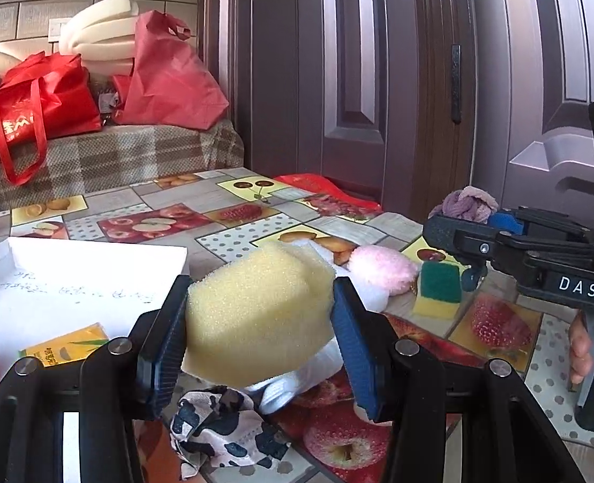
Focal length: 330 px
Is it the case that the point at (102, 368) lies farther from the camera than the point at (386, 36)? (Y/N) Answer: N
Estimate depth: the point at (97, 120). Use centimetres. Answer: approx. 68 centimetres
Work out whether the point at (114, 253) or the point at (219, 205) is the more distant one. Answer: the point at (219, 205)
More than 46 centimetres between the camera and the point at (268, 96)? (Y/N) Answer: Y
What's the z-distance of the point at (211, 164) from the camera (centimetres)? Answer: approx. 83 centimetres
